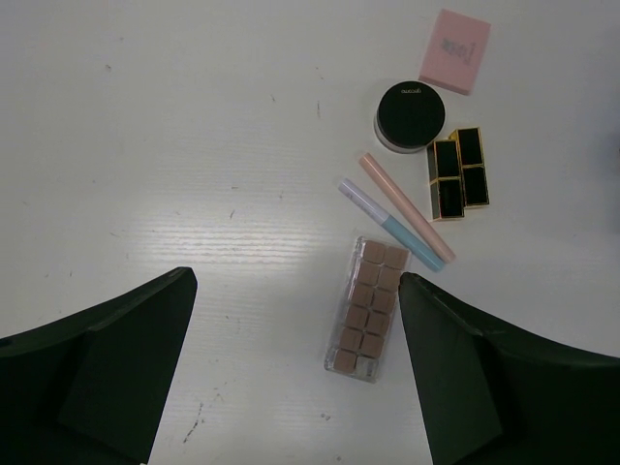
**I need the approach-axis distance from the fingertips to the brownish-pink palette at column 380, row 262.**
4.9 inches

**Distance from the jaw tips to the pink pencil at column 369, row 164 along the approach axis?**
8.0 inches

**need to line the fingers up with the pink pencil, which way, left or right?**
Right

